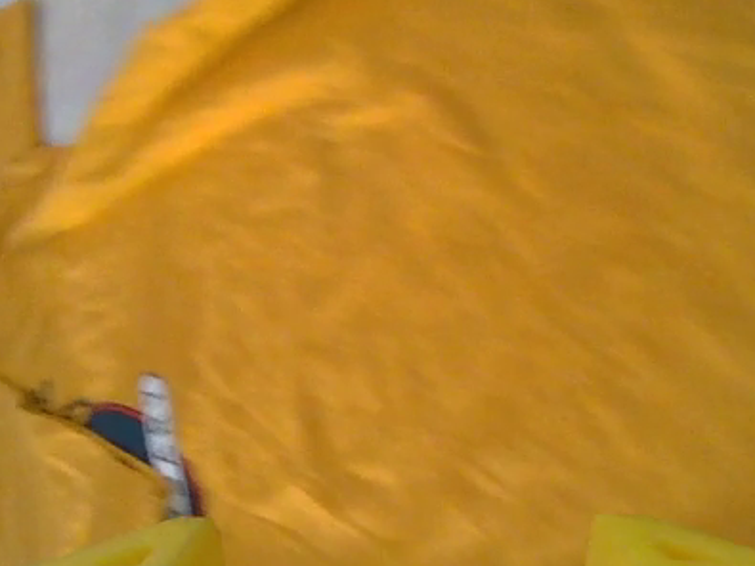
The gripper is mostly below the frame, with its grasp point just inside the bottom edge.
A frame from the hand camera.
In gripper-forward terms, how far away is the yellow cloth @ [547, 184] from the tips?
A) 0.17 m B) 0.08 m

A

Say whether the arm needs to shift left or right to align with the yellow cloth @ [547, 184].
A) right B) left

A

